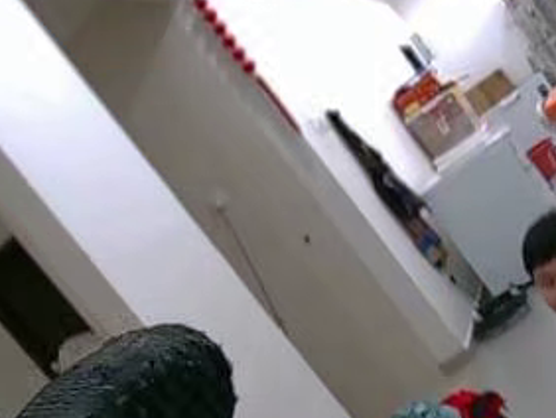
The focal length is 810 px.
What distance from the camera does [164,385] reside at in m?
0.086

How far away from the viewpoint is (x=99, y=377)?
0.273 feet

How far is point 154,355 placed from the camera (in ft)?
0.296

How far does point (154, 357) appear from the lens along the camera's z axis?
89mm

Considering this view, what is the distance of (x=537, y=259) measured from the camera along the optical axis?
4.460 feet
